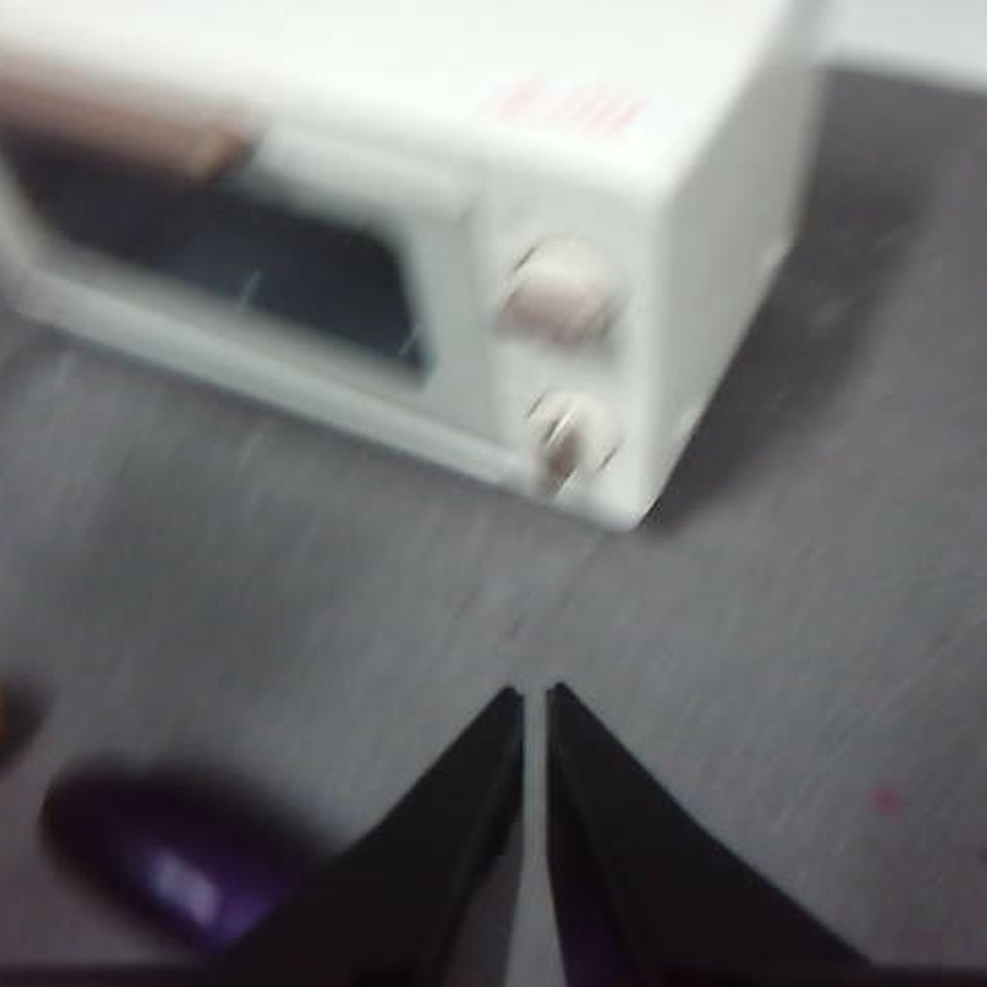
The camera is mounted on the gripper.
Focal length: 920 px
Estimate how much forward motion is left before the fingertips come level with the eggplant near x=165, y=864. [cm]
roughly 15 cm
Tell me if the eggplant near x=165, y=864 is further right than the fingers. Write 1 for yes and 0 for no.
0
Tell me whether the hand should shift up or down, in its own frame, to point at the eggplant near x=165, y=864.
down
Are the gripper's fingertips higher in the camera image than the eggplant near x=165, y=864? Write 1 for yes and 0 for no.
1
